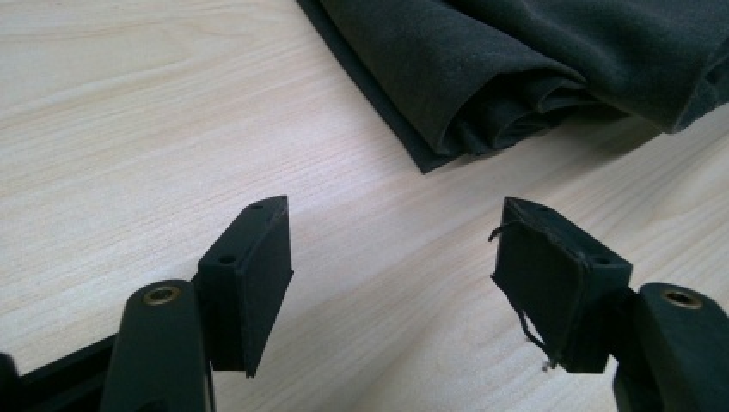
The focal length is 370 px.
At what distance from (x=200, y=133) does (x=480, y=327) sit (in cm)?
12.6

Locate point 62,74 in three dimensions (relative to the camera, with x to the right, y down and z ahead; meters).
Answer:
(-0.122, -0.053, 0.149)

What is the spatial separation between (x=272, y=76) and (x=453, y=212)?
0.10 m

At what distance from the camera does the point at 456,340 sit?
0.400 feet

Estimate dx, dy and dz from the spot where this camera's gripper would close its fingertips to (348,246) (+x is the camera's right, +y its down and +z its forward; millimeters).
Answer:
(-15, 7, 19)

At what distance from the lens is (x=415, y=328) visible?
0.12m

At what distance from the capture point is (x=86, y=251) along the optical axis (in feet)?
0.39

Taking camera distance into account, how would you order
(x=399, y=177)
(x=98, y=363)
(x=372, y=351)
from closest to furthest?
(x=98, y=363) → (x=372, y=351) → (x=399, y=177)

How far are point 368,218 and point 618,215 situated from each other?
108mm

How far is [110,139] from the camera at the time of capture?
0.454 feet

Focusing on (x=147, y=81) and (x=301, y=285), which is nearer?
(x=301, y=285)

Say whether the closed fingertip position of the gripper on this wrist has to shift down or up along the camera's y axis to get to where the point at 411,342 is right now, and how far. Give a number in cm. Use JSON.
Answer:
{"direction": "down", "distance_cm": 3.6}

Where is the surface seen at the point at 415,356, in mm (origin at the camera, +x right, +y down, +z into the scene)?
(16, 47, 118)

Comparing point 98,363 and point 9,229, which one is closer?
point 98,363

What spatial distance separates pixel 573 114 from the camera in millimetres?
183

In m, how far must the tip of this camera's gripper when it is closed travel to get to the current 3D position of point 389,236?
0.02

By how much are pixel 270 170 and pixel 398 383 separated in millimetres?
87

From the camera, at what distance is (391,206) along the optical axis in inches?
5.63

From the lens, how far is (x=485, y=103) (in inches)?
5.92

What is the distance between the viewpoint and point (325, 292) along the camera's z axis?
12.3 cm

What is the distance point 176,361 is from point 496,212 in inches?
4.97

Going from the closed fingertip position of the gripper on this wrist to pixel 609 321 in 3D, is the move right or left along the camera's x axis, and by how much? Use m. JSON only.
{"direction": "right", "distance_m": 0.037}

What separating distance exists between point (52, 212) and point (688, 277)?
0.23 m

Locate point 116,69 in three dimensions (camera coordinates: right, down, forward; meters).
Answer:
(-0.104, -0.057, 0.155)

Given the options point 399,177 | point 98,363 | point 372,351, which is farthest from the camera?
point 399,177

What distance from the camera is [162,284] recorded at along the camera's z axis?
70mm
